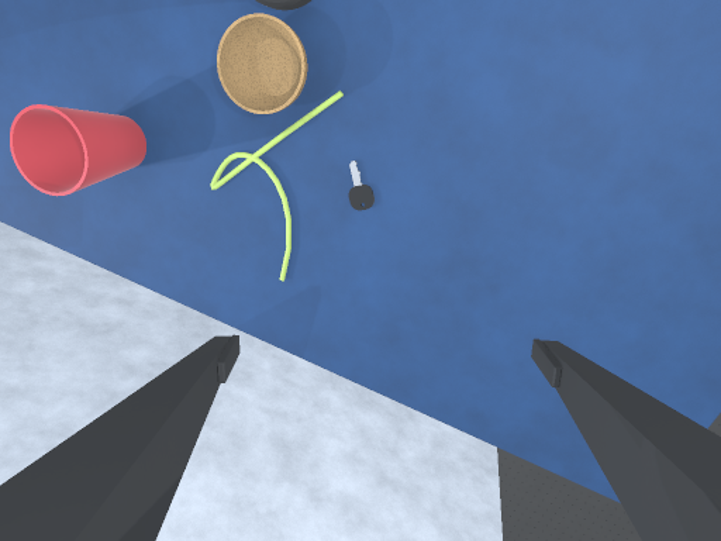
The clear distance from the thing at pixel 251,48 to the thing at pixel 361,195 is 3.0 in.
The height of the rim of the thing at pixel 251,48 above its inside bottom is 1.2 in.
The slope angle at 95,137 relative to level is 83°.
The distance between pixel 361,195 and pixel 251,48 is 6.6 in.
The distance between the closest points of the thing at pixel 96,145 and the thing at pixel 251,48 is 4.5 in.
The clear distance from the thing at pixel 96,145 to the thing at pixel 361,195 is 8.5 in.
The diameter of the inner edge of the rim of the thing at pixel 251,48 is 3.0 in.
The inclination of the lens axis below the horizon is 68°.
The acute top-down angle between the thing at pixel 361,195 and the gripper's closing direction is 76°.
